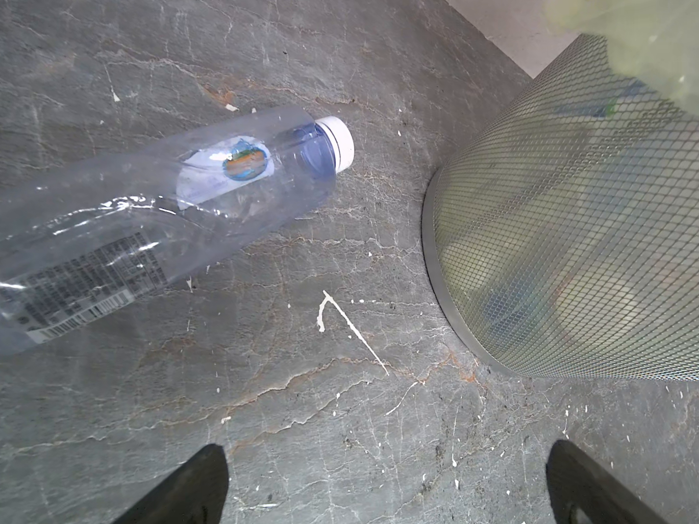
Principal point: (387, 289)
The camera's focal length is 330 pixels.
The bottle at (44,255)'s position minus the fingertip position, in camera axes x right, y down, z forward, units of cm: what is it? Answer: (-11.5, -5.8, 1.7)
